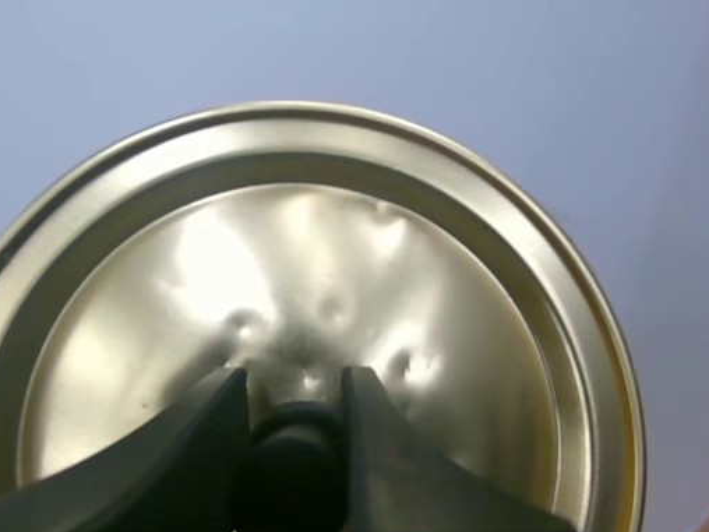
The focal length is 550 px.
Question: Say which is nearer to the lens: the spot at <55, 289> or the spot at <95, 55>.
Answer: spot at <55, 289>

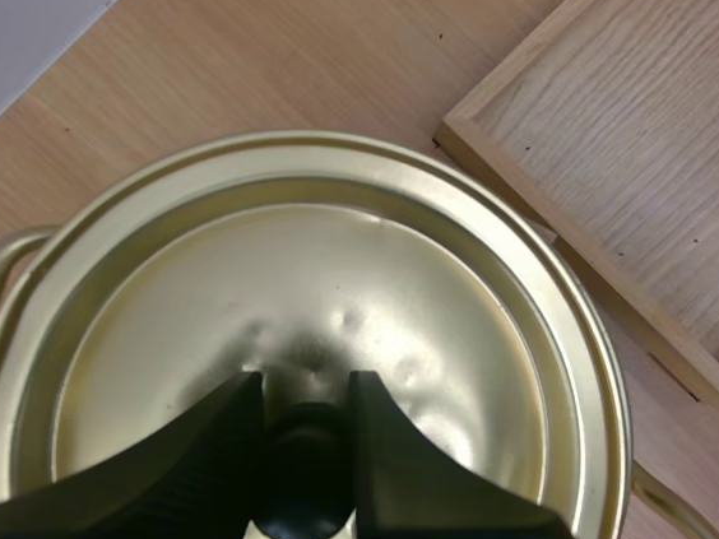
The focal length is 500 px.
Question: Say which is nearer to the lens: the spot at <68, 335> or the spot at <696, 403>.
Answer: spot at <68, 335>

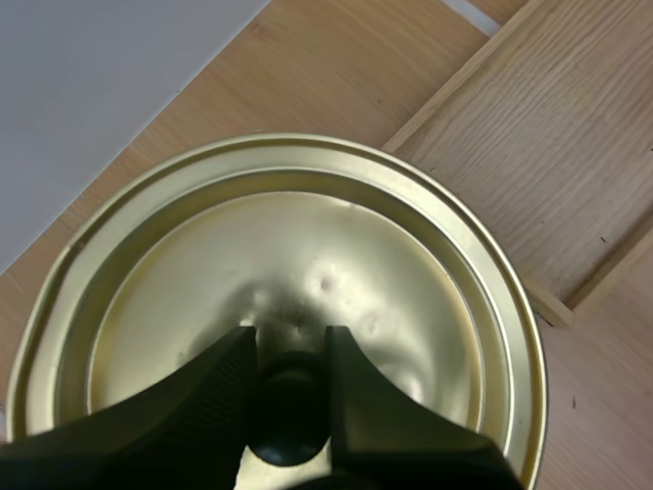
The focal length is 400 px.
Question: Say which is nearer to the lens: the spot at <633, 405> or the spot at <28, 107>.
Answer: spot at <633, 405>

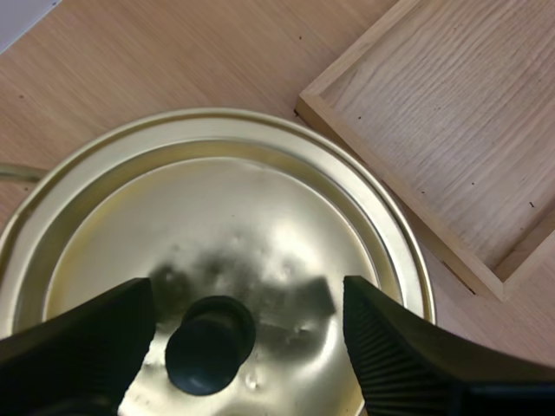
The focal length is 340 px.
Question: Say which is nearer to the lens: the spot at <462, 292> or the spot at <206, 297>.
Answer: spot at <206, 297>

